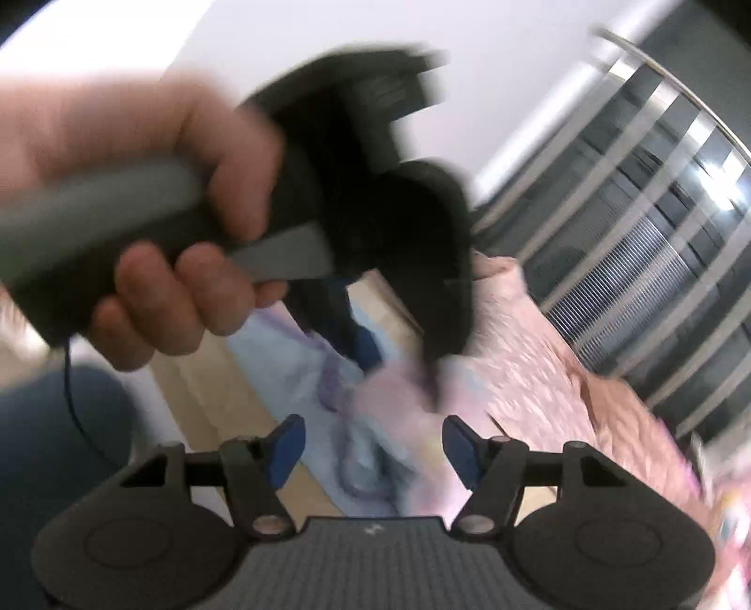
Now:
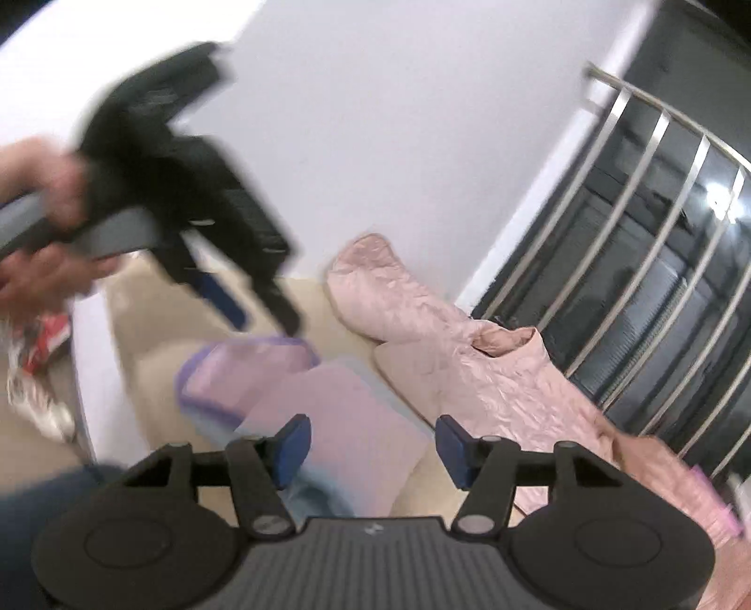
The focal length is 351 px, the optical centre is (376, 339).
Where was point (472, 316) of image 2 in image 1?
hidden
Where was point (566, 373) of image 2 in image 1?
[541, 309]
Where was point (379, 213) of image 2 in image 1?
hidden
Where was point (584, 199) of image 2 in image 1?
[578, 148]
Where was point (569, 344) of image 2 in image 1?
[546, 283]
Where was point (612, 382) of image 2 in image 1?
[585, 325]
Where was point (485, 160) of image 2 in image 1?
[483, 93]
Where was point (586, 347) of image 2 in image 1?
[563, 287]
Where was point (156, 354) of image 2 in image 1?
hidden
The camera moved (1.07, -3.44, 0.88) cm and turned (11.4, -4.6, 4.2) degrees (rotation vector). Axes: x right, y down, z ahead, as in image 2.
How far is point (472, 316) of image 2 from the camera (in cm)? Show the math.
Match in image 1: hidden, so can't triangulate
Estimated depth ≈ 100.9 cm
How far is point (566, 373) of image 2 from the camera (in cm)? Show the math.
Match in image 1: (541, 309)
Lens distortion: too large to triangulate
Estimated depth ≈ 78.2 cm
